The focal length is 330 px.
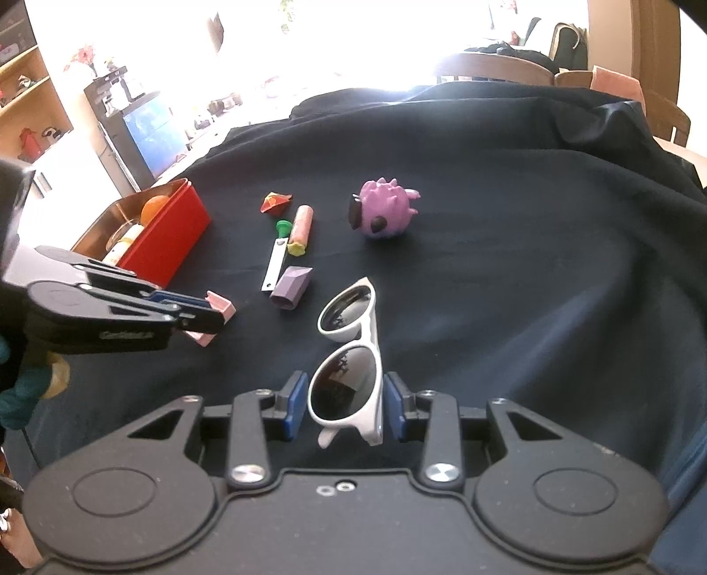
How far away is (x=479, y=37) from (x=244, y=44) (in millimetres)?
2727

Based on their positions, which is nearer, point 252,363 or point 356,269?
point 252,363

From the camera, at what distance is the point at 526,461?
0.181ft

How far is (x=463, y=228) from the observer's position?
0.261 m

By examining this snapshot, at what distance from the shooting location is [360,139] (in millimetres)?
369

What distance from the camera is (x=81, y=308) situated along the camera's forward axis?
0.115m

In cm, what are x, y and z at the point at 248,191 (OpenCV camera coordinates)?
(-12.7, -14.1, 39.5)

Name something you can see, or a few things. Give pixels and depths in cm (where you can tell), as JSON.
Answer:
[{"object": "white round-framed sunglasses", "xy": [349, 354], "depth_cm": 14.5}, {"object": "red rectangular tin box", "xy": [177, 234], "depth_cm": 31.9}, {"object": "pink tray", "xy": [220, 306]}]

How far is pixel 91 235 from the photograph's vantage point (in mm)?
357

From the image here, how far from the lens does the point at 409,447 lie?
0.160 meters

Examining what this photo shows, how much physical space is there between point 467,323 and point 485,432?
127 millimetres

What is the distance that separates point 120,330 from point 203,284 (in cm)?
17.2

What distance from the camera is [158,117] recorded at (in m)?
1.850

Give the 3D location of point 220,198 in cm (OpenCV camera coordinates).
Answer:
(-17.0, -13.8, 40.5)

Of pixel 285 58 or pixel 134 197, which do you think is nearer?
pixel 134 197

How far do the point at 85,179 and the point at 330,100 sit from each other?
198.8 cm

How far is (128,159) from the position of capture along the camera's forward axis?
180.7cm

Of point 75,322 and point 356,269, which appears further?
point 356,269
